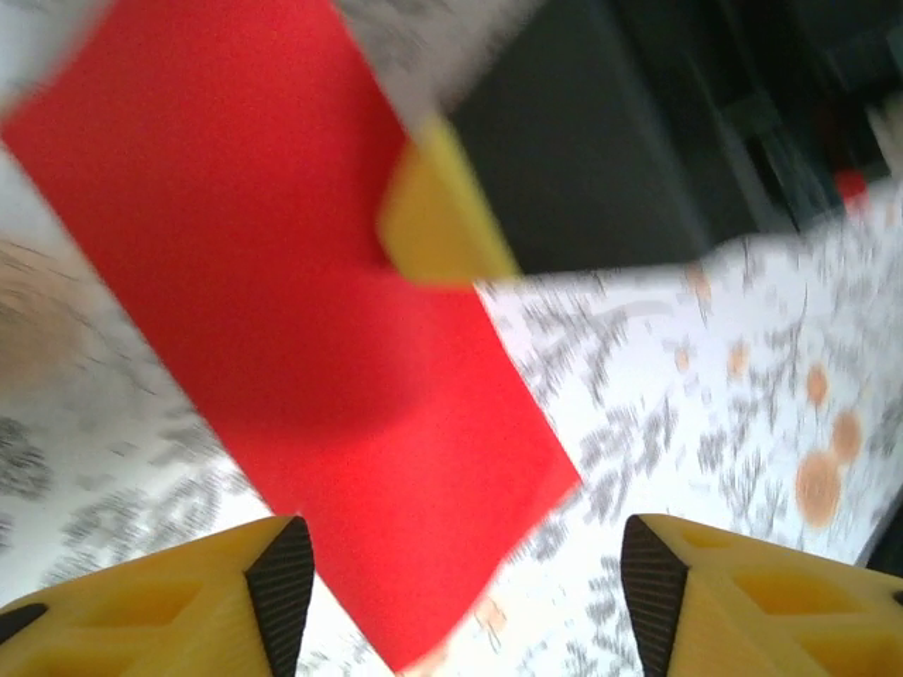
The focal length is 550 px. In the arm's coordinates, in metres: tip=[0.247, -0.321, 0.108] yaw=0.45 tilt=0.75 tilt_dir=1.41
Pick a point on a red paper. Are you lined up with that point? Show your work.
Red paper: pixel (282, 282)
Going straight down, the gripper lands at: (329, 486)
Offset right in the picture ≈ -0.017 m
Offset up in the picture ≈ 0.064 m
Picture right, in the arm's axes = (cos(yaw), sin(yaw)) = (cos(0.45), sin(0.45)) = (0.900, 0.435)
Picture up, in the arm's axes = (-sin(yaw), cos(yaw)) = (-0.435, 0.900)
Move = offset right · picture right + offset up · picture up = -0.017 · (0.900, 0.435) + 0.064 · (-0.435, 0.900) = (-0.043, 0.050) m
Target = tip + move = (0.247, -0.321) + (-0.043, 0.050) = (0.204, -0.271) m
Length of the move = √((-0.043)² + 0.050²) = 0.066 m
Lined up (within 0.02 m)? 0.066 ≥ 0.02, so no
